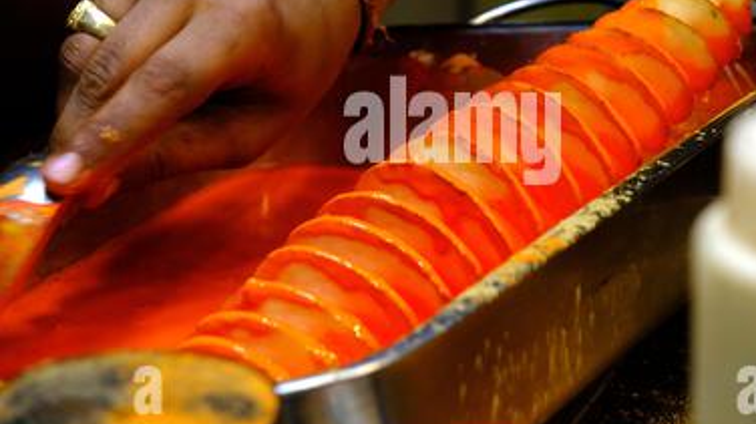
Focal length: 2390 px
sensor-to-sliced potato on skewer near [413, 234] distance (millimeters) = 807
